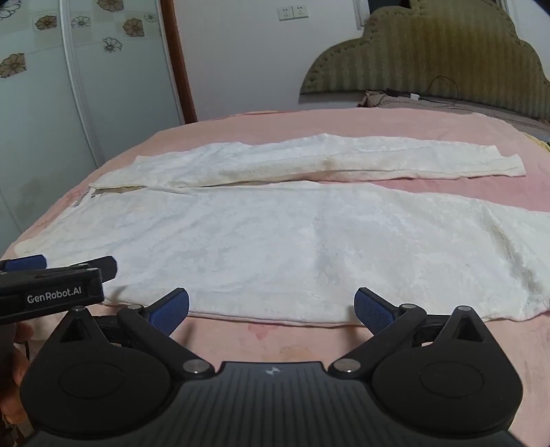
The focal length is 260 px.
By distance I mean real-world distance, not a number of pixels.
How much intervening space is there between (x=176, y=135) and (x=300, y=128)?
38.2cm

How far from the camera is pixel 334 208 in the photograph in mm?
268

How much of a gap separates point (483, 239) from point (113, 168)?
28.81 inches

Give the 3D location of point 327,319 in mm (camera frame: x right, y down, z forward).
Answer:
(35, 58, 166)

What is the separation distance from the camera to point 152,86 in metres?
1.206

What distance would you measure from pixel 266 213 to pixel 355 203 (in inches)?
3.82

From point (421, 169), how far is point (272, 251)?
0.802ft

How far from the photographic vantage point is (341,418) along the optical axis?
0.042 m

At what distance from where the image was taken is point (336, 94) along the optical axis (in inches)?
51.32

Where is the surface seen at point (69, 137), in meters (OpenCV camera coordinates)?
(-0.851, -0.398, 0.756)

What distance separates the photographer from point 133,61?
1011mm

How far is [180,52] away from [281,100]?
0.773 meters

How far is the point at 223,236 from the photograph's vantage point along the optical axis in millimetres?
259

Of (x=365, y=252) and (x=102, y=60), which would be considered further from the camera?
(x=102, y=60)

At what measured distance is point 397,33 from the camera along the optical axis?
3.146 ft

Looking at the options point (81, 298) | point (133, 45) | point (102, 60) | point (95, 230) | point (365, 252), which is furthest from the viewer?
point (133, 45)

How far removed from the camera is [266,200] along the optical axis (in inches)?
11.66

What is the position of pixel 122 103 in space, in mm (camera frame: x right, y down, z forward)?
(-777, -663, 1017)

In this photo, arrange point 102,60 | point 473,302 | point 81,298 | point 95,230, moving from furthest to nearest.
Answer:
1. point 102,60
2. point 95,230
3. point 473,302
4. point 81,298

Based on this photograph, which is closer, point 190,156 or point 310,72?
point 190,156

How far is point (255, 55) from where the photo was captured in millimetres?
1267

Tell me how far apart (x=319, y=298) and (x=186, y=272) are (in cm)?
12.1

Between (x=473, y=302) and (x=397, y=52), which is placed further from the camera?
(x=397, y=52)
